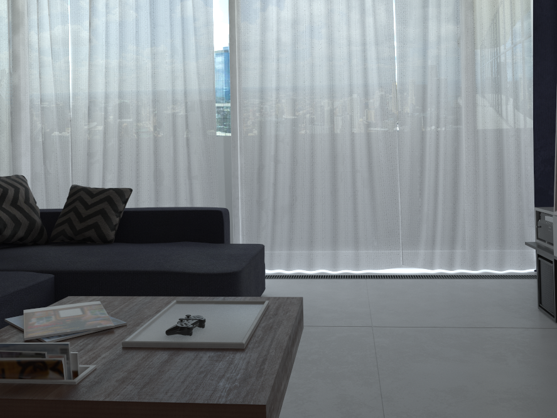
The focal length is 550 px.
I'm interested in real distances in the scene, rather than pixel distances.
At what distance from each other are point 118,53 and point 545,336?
129 inches

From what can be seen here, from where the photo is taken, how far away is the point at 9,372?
121 centimetres

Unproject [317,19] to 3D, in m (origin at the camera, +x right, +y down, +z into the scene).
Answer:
(0.28, -1.35, 3.83)

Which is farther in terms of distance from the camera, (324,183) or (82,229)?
(324,183)

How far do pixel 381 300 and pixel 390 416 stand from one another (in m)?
1.40

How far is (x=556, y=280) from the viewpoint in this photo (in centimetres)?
260

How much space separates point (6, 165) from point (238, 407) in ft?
12.6

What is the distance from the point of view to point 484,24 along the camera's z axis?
3683 millimetres

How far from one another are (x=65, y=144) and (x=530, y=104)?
334 cm

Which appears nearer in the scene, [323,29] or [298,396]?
[298,396]

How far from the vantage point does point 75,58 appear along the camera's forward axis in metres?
4.09

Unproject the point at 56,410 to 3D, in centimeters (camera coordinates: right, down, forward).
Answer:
(-42, 38, 110)

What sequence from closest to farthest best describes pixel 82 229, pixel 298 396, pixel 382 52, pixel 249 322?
pixel 249 322 → pixel 298 396 → pixel 82 229 → pixel 382 52

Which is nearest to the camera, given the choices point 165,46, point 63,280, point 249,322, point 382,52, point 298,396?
point 249,322

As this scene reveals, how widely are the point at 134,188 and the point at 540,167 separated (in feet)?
9.39

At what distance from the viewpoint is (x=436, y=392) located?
191cm

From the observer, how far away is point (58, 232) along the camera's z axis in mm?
3310

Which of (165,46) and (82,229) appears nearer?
(82,229)

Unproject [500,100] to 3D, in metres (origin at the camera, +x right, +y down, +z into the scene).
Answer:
(1.49, -0.72, 3.65)

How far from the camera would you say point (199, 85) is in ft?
13.0

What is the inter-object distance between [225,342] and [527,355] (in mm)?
1425

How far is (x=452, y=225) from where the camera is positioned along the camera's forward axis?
12.4ft

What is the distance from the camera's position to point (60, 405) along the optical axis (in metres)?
1.10
